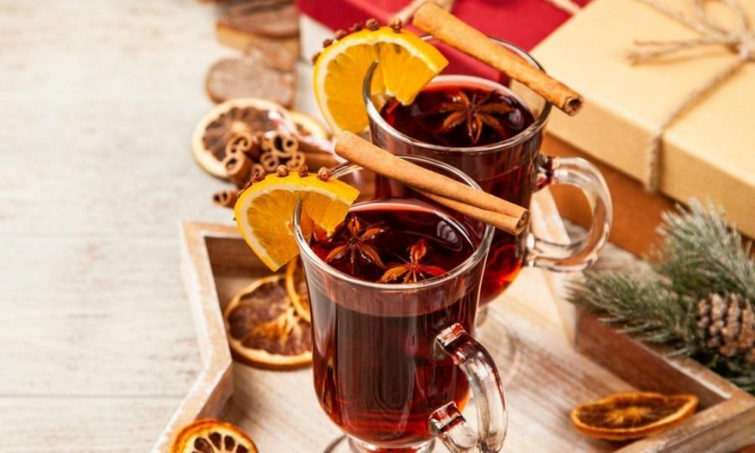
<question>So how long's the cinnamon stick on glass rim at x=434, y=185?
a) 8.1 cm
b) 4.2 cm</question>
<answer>a) 8.1 cm</answer>
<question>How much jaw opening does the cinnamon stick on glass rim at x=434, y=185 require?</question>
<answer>1.0 cm</answer>
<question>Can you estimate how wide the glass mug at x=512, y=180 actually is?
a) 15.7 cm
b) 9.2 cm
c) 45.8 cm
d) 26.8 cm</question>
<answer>b) 9.2 cm</answer>
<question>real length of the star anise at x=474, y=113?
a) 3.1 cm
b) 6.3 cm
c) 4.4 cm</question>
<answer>a) 3.1 cm</answer>
